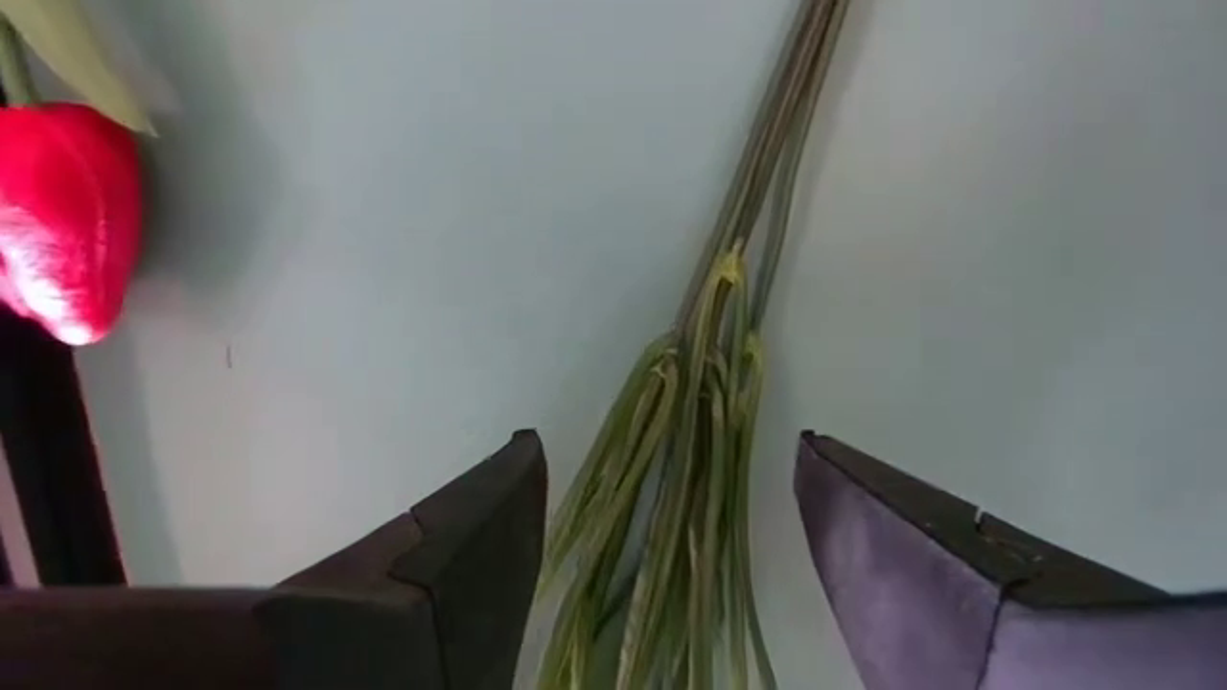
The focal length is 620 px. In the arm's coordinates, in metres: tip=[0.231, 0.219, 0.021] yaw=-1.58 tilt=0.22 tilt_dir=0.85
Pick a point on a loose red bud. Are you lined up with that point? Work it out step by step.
Loose red bud: at (69, 211)
Where the gripper would land: (683, 428)
Gap right in the image ≈ -0.111 m
Gap up in the image ≈ 0.044 m
Image right, in the arm's axes = (cos(yaw), sin(yaw)) = (cos(-1.58), sin(-1.58)) = (-0.009, -1.000)
Image up, in the arm's axes = (-sin(yaw), cos(yaw)) = (1.000, -0.009)
Move = gap right × image right + gap up × image up = -0.111 × (-0.009, -1.000) + 0.044 × (1.000, -0.009) = (0.045, 0.111) m
Goal = tip + move = (0.231, 0.219) + (0.045, 0.111) = (0.276, 0.330) m
Distance to move = √(0.045² + 0.111²) = 0.120 m
Lined up (within 0.02 m)? 0.120 ≥ 0.02, so no
